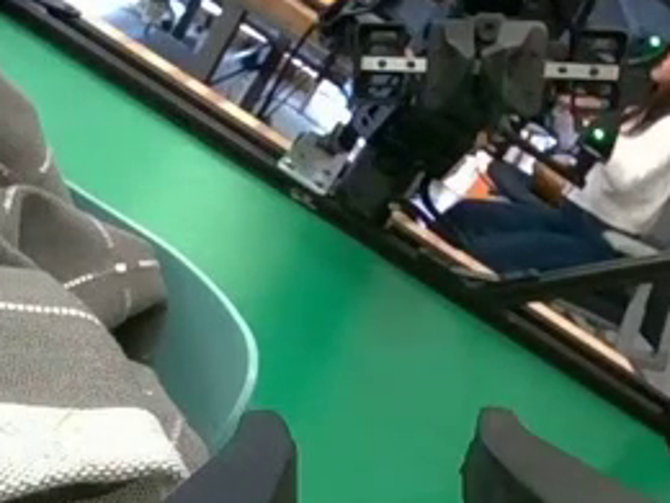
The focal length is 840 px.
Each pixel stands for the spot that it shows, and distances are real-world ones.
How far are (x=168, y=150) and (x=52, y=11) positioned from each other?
0.22 m

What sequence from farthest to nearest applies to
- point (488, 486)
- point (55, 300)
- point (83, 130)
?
point (83, 130) > point (55, 300) > point (488, 486)

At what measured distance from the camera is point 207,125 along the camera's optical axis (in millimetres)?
797

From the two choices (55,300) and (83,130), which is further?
(83,130)

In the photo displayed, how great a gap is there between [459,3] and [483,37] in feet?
0.17

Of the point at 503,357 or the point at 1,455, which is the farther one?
the point at 503,357

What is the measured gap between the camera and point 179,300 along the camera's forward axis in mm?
236

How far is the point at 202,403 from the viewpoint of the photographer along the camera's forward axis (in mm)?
219

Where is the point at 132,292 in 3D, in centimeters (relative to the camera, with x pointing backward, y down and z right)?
(-21.6, 1.1, -5.3)

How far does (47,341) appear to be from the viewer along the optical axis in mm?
140

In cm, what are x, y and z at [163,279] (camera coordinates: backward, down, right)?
(-23.8, 0.8, -4.9)

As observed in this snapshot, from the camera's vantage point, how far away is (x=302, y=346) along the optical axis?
533mm

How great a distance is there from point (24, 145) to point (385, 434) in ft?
1.07

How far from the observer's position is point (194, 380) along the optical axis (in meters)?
0.23

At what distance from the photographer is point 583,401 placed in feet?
2.53

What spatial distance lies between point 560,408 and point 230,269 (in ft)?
1.06

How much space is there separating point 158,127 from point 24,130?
53.4 cm

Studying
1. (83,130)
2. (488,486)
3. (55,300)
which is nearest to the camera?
(488,486)

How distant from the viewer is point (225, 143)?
796 mm

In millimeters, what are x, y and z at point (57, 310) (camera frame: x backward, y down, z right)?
(-148, 11, -50)

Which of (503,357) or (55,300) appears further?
(503,357)

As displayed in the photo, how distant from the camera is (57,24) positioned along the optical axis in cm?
78.8

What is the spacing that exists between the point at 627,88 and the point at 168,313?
0.44 metres
